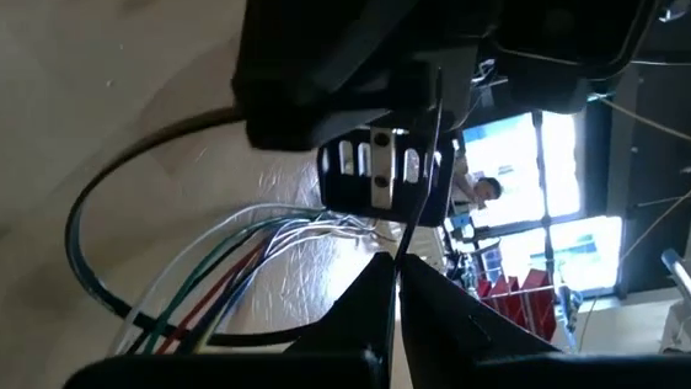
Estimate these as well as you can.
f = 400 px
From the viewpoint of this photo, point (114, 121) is 15.1 cm away.
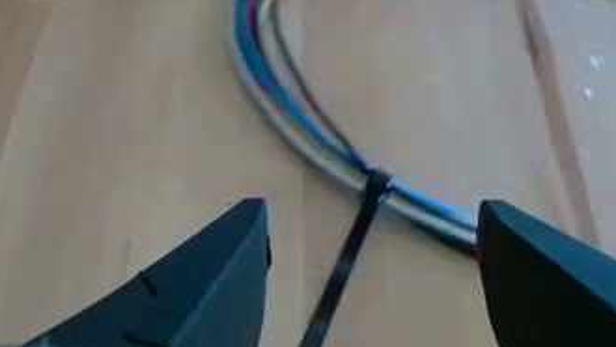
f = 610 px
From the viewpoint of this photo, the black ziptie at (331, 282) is 17.1 cm away.
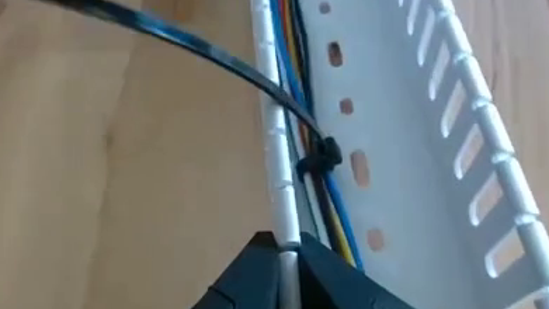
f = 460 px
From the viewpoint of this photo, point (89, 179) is 17.7 cm away.
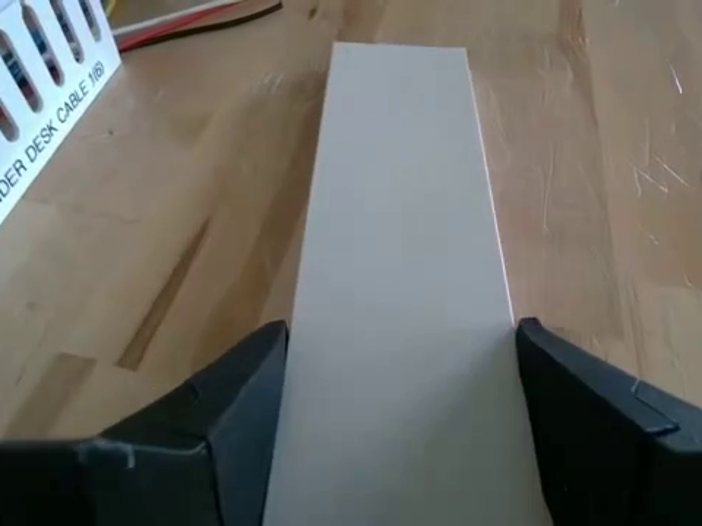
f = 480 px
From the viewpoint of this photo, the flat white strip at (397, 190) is 12.4 cm away.
